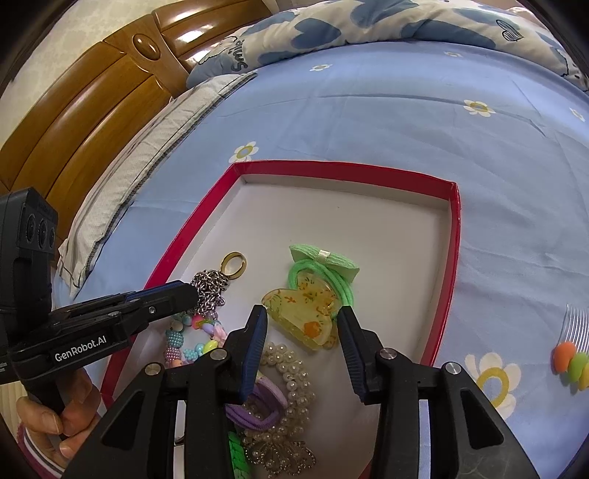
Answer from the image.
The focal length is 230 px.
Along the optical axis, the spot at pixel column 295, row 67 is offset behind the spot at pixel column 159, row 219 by 0.162 m.
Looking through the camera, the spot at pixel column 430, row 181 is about 0.134 m away.
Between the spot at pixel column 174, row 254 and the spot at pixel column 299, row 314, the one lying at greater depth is the spot at pixel column 174, row 254.
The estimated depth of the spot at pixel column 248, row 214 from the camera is 0.210 m.
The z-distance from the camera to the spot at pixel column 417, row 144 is 0.180 m.
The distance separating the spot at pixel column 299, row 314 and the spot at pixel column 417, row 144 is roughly 0.189 m.
